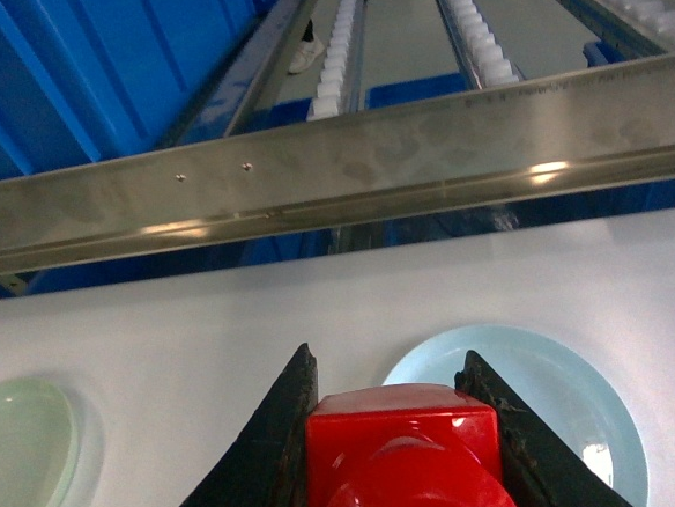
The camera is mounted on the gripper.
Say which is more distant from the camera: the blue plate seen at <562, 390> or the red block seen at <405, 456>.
the blue plate
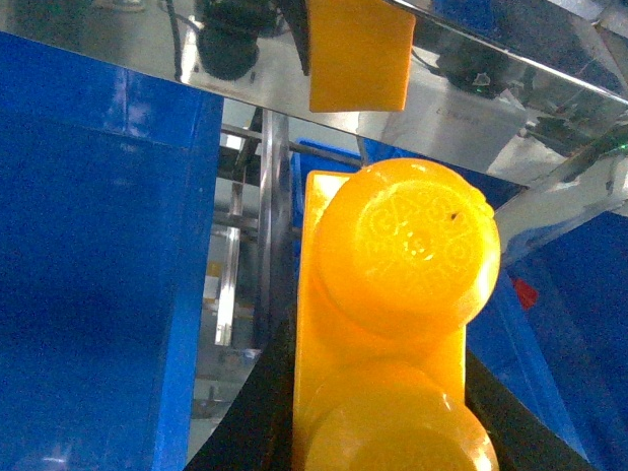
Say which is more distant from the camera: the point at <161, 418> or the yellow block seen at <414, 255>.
the point at <161, 418>
